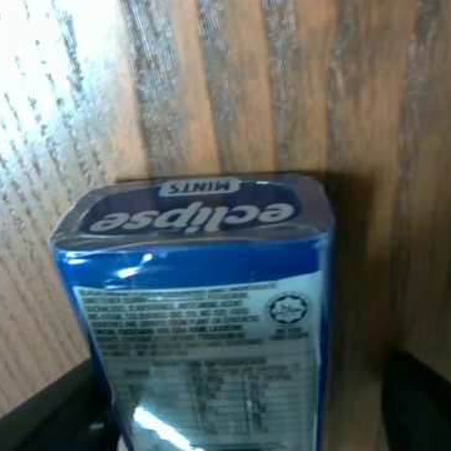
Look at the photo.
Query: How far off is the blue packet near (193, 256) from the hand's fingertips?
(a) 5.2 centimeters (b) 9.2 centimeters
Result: a
